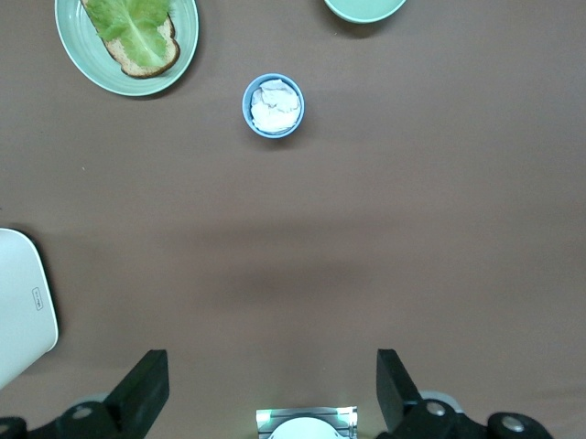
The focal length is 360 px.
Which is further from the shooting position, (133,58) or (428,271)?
(428,271)

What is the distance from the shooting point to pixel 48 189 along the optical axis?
576mm

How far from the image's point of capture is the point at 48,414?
681 mm

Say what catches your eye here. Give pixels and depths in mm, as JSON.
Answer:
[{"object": "stuffed cup", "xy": [274, 106], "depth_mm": 480}]

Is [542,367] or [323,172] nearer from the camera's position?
[323,172]

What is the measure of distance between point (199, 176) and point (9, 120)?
304 mm

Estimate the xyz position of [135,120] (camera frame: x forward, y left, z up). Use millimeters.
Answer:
(551, 250, 161)

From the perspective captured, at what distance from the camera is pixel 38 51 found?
52.6cm

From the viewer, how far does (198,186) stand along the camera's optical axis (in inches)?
22.68

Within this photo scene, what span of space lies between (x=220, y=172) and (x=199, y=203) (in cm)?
6.3

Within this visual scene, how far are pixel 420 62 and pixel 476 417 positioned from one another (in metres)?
0.662

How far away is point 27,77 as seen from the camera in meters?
0.535

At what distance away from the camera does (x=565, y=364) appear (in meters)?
0.659

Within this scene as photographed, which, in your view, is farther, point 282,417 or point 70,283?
point 282,417

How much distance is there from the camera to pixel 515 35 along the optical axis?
525mm

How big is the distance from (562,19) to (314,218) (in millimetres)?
470

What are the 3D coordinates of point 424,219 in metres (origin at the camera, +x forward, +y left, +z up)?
(0.591, -0.214, 0.006)

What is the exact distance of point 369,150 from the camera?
1.852ft
